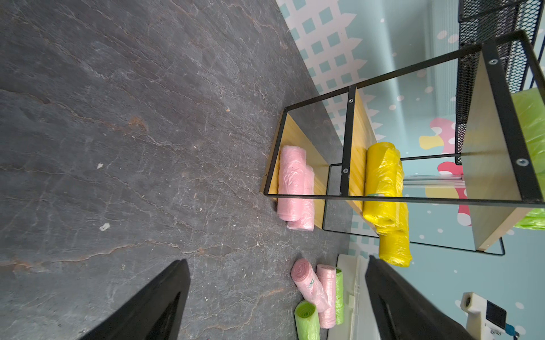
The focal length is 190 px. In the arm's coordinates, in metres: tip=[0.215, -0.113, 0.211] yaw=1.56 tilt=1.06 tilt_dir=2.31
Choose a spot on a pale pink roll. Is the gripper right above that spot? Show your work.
Pale pink roll: at (303, 275)
Spot straight below the gripper: (275, 272)
Gap right in the image ≈ 0.320 m
Gap up in the image ≈ -0.125 m
Image right, in the arm's axes = (cos(yaw), sin(yaw)) = (cos(1.56), sin(1.56)) = (0.011, 1.000)
Image up, in the arm's axes = (-sin(yaw), cos(yaw)) = (-1.000, 0.011)
Move = gap right × image right + gap up × image up = 0.320 × (0.011, 1.000) + (-0.125) × (-1.000, 0.011) = (0.129, 0.319) m
Target = tip + move = (0.215, -0.113) + (0.129, 0.319) = (0.344, 0.206) m
Distance to move = √(0.129² + 0.319²) = 0.344 m
Lined up (within 0.02 m)? 0.344 ≥ 0.02, so no
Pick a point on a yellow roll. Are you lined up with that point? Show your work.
Yellow roll: at (383, 153)
Spot straight below the gripper: (275, 272)
Gap right in the image ≈ 0.296 m
Gap up in the image ≈ 0.106 m
Image right, in the arm's axes = (cos(yaw), sin(yaw)) = (cos(1.56), sin(1.56)) = (0.011, 1.000)
Image up, in the arm's axes = (-sin(yaw), cos(yaw)) = (-1.000, 0.011)
Move = gap right × image right + gap up × image up = 0.296 × (0.011, 1.000) + 0.106 × (-1.000, 0.011) = (-0.103, 0.297) m
Target = tip + move = (0.215, -0.113) + (-0.103, 0.297) = (0.112, 0.184) m
Distance to move = √((-0.103)² + 0.297²) = 0.314 m
Lined up (within 0.02 m)? 0.314 ≥ 0.02, so no
